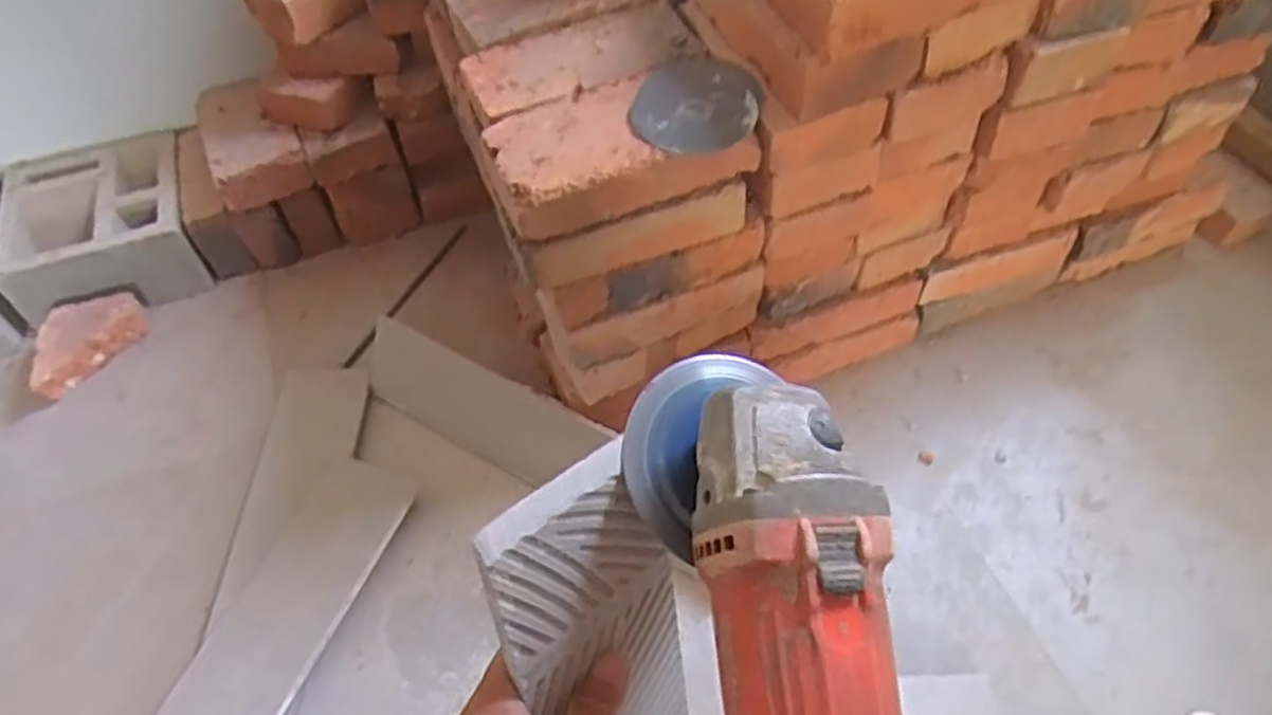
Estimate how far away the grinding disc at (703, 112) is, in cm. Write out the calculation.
Edges: (630, 107), (761, 106)
True size ≈ 10.0 cm
Size in the image = √((761 - 630)² + (107 - 106)²) = 131 px
Focal length ≈ 810 px
Distance from the camera = focal length × true size / size in the image = 810 × 10.0 / 131 = 61.8 cm
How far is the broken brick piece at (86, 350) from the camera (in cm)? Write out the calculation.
Edges: (28, 385), (141, 303)
True size ≈ 16.1 cm
Size in the image = √((141 - 28)² + (385 - 303)²) = 140 px
Distance from the camera = focal length × true size / size in the image = 810 × 16.1 / 140 = 93.2 cm
